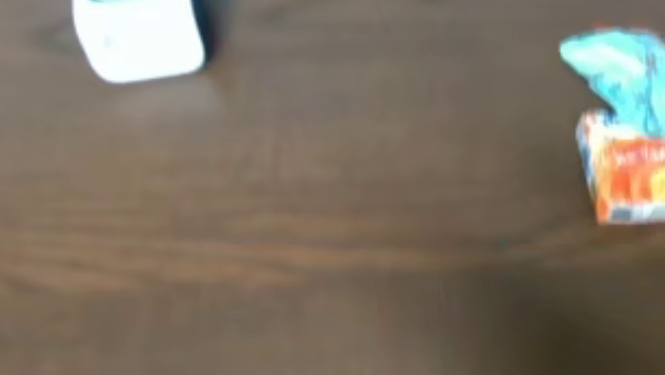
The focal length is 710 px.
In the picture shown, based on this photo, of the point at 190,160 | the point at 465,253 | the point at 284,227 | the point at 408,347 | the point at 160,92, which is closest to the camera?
the point at 408,347

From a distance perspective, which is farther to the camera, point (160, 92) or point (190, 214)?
point (160, 92)

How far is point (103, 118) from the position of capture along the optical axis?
0.55 metres

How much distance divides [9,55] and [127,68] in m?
0.13

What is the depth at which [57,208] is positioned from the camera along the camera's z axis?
0.51 metres

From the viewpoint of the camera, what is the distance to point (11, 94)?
1.904 ft

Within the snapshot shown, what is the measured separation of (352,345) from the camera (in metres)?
0.42

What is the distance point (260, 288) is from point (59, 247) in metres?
0.15

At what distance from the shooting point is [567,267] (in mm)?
425

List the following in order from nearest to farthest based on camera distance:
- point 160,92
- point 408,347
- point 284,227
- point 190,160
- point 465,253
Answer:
1. point 408,347
2. point 465,253
3. point 284,227
4. point 190,160
5. point 160,92

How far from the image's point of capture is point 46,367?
1.435 feet

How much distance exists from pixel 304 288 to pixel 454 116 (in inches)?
6.56

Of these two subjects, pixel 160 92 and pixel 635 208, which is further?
pixel 160 92

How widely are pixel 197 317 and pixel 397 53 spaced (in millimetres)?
251

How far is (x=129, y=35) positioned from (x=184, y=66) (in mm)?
47

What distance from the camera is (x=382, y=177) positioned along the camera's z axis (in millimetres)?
483

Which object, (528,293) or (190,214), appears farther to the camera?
(190,214)

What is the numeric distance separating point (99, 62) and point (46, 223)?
0.13 meters

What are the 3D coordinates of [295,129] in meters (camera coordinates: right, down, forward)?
(-0.026, -0.041, 0.518)

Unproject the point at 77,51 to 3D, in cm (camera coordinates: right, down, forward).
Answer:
(-21.1, -11.2, 59.9)

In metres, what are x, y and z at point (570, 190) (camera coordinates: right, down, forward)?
(0.155, 0.002, 0.456)

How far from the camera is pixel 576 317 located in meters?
0.41

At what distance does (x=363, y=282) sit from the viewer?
0.44m
